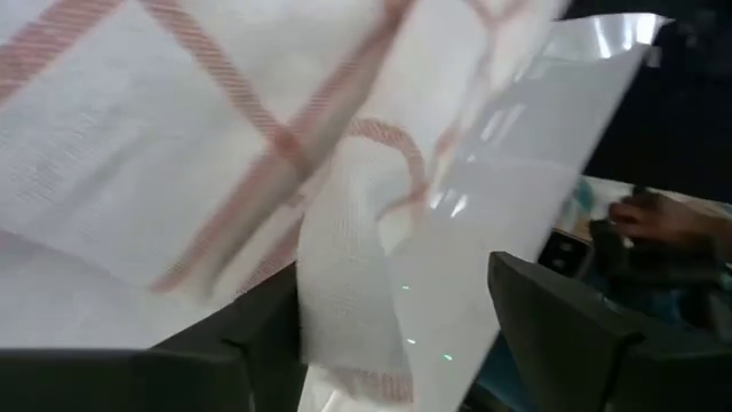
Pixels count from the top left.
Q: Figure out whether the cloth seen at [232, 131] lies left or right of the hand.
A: left
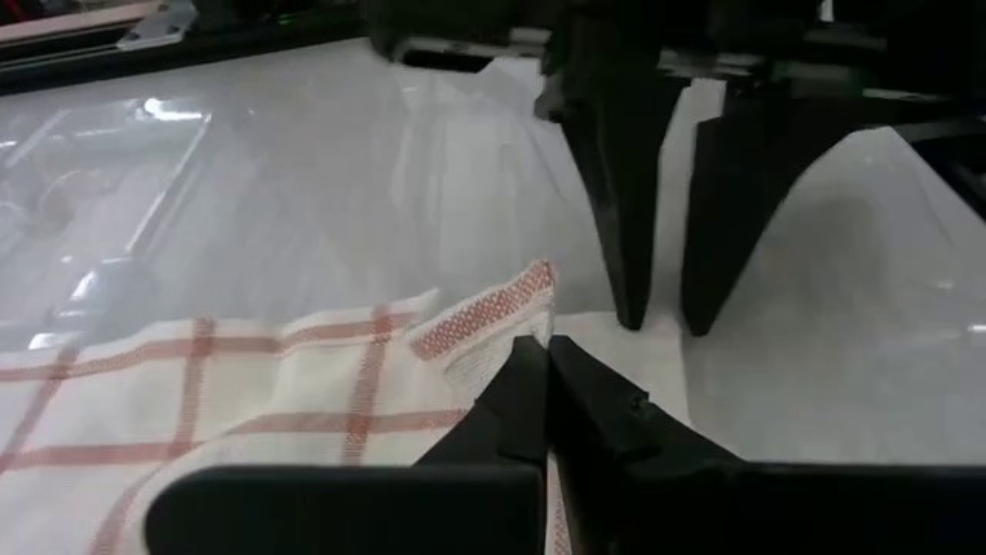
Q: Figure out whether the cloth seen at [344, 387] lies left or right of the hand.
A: left
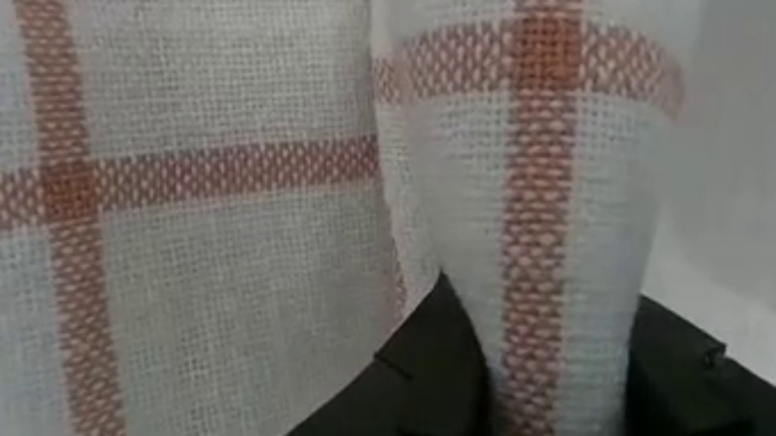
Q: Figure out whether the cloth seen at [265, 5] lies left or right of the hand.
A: left
